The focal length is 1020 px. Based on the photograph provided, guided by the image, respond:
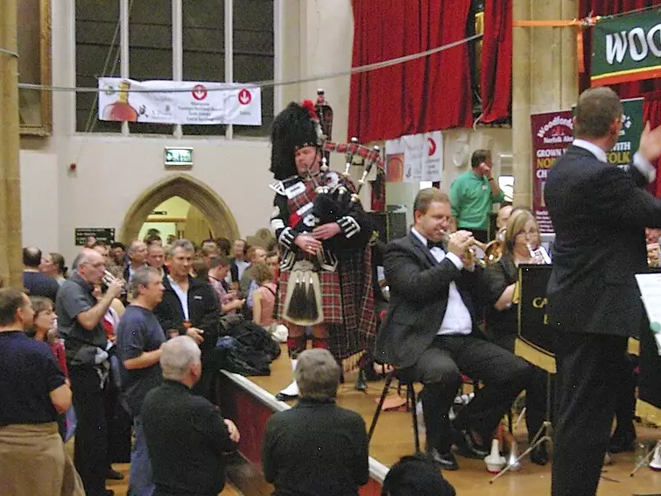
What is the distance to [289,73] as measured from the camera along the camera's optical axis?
1564cm

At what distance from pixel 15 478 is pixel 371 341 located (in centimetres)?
279

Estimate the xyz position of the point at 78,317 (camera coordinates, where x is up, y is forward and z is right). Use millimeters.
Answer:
(-463, 6732, -1670)

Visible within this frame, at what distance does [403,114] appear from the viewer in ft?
47.2

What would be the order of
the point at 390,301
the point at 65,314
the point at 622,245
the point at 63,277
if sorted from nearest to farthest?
the point at 622,245
the point at 390,301
the point at 65,314
the point at 63,277

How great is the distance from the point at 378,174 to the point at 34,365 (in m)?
3.19

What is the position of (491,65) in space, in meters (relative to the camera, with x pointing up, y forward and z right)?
(2.21, 12.44, 1.95)

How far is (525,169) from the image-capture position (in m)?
10.3

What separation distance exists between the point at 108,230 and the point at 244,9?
13.1 feet

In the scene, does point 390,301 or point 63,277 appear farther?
point 63,277

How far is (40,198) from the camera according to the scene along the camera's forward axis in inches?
556

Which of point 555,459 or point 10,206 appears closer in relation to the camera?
point 555,459

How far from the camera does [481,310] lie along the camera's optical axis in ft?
19.4

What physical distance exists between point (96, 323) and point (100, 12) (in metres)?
9.23

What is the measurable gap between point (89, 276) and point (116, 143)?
8.23 m

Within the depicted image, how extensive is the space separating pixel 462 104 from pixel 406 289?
7.96m

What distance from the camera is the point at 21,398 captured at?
488cm

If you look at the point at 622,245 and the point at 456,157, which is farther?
the point at 456,157

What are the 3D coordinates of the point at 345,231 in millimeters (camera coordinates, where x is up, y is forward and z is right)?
(102, 6589, 97)

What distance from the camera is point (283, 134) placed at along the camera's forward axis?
666 cm

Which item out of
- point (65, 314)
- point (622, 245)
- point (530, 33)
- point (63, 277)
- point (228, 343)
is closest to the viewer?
point (622, 245)

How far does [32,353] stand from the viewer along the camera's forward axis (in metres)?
4.86

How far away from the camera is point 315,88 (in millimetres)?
15549
